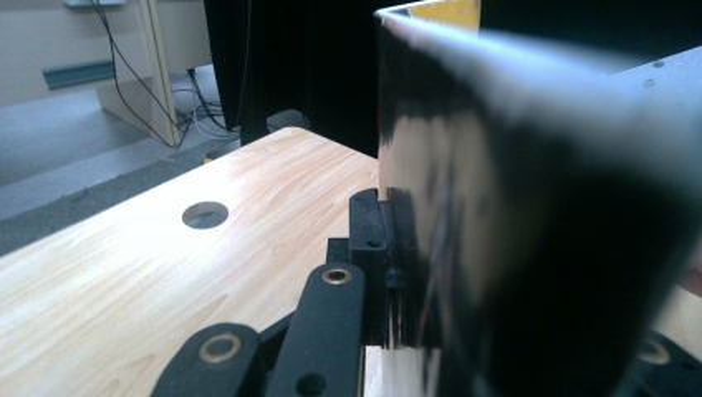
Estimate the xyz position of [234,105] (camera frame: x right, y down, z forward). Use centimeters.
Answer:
(-46.8, -37.5, 144.4)

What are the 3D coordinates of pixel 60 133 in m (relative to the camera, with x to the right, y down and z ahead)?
(-1.268, -0.283, 1.554)

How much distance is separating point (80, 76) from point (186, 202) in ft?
3.72

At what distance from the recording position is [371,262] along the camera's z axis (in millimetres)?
87

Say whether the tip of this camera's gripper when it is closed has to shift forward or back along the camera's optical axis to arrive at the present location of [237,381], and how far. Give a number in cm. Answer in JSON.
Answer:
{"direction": "back", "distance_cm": 6.0}

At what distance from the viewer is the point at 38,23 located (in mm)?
1051

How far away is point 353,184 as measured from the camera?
0.49 meters

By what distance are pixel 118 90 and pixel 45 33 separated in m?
0.38

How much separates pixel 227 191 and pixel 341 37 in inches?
44.77

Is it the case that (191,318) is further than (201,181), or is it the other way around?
(201,181)

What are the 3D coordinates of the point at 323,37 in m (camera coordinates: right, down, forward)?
(-0.107, -0.648, 1.442)

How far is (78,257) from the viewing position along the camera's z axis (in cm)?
33.5

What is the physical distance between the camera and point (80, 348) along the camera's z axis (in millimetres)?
268

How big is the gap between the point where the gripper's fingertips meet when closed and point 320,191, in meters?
0.36

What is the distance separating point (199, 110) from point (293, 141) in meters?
1.45

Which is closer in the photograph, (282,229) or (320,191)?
(282,229)

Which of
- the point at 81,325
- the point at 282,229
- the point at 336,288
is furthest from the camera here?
the point at 282,229

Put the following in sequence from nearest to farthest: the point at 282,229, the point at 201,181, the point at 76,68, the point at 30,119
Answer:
the point at 282,229, the point at 201,181, the point at 76,68, the point at 30,119

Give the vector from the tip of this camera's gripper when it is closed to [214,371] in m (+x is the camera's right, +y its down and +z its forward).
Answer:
(-0.031, 0.020, -0.059)

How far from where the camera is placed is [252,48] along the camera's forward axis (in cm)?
133.0

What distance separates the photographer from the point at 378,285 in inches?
3.50

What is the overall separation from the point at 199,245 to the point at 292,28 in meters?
1.30

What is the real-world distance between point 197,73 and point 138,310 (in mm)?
1676

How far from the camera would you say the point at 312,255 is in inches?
14.80

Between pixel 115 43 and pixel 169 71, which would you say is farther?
pixel 169 71

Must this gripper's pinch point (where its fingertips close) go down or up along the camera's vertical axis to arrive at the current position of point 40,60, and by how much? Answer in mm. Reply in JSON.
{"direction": "up", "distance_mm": 429}

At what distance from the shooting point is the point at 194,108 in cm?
178.1
